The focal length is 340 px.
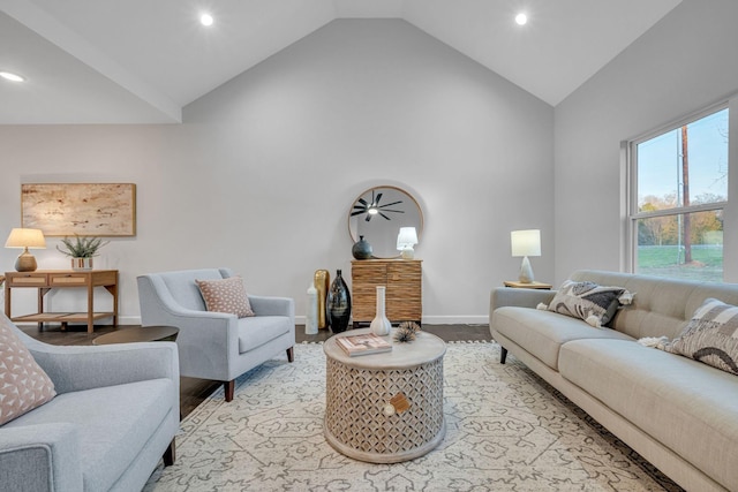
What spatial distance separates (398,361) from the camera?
1607 millimetres

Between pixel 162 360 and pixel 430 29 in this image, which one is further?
pixel 430 29

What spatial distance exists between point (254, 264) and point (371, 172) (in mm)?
1860

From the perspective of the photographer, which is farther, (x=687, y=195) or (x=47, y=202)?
(x=47, y=202)

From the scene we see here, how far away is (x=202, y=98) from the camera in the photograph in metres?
4.27

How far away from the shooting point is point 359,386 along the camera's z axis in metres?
1.59

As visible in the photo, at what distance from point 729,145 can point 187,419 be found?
3890 mm

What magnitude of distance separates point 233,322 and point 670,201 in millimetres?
3620

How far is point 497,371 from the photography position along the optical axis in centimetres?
266

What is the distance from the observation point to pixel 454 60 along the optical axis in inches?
168

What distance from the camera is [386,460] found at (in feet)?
5.09

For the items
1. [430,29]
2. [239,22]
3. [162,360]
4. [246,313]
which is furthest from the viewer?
[430,29]

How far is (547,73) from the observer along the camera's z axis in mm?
3867

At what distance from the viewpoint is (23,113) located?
3.94 metres

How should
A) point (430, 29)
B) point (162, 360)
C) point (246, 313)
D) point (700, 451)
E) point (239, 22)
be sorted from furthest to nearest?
point (430, 29) > point (239, 22) > point (246, 313) > point (162, 360) > point (700, 451)

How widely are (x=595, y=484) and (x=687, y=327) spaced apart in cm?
91

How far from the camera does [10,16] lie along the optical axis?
7.61 feet

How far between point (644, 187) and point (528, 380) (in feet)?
7.23

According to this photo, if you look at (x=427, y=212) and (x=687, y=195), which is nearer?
(x=687, y=195)

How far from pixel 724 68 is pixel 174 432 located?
3.90 m

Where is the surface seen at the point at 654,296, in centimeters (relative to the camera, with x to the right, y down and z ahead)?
(179, 32, 215)

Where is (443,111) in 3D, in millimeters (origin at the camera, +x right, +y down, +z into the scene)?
(927, -1681, 4281)

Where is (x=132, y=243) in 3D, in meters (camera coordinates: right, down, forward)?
(-2.93, -0.03, 4.25)
